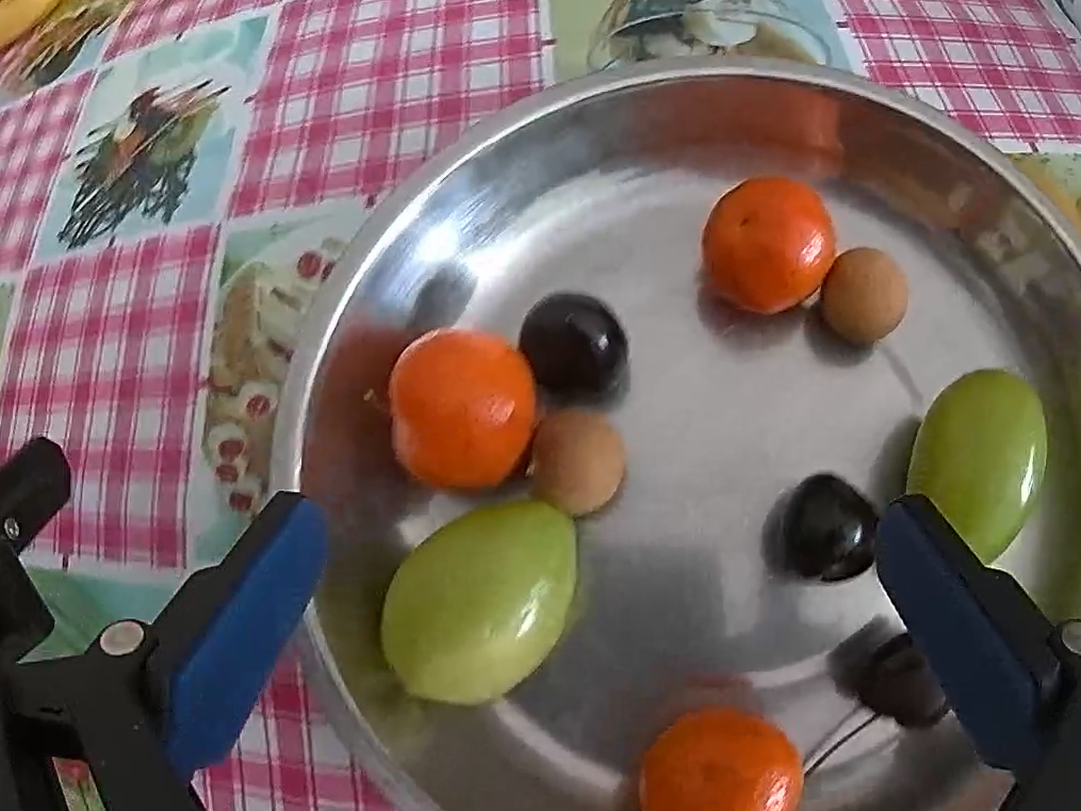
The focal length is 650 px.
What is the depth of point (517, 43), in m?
0.237
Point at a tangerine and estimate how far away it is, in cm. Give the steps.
Location: (460, 390)
Edges: (461, 329), (461, 488)
Size in the image = 488 - 329 = 159 px
True size ≈ 3.7 cm
Distance = focal length × true size / size in the image = 650 × 3.7 / 159 = 15.1 cm
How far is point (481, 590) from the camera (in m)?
0.129
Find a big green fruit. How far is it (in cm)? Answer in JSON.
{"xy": [478, 606], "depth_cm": 12.7}
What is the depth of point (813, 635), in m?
0.148
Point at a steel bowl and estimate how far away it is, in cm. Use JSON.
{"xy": [585, 189], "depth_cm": 19.5}
